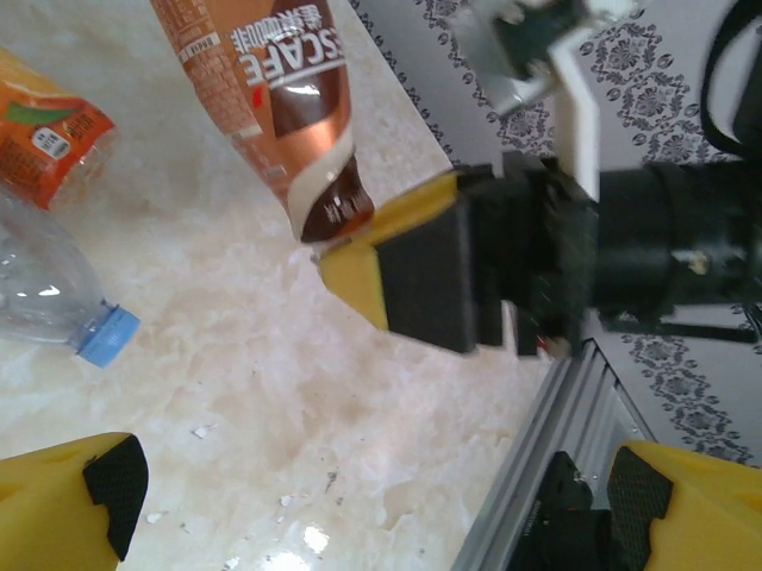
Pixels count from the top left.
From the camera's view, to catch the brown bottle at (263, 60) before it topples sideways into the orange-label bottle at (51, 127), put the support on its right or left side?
left
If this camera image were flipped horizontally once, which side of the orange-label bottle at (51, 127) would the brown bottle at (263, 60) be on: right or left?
left
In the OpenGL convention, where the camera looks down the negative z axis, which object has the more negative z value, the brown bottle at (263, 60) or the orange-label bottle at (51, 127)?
the orange-label bottle
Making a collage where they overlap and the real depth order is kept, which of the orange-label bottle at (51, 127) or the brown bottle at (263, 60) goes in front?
the brown bottle
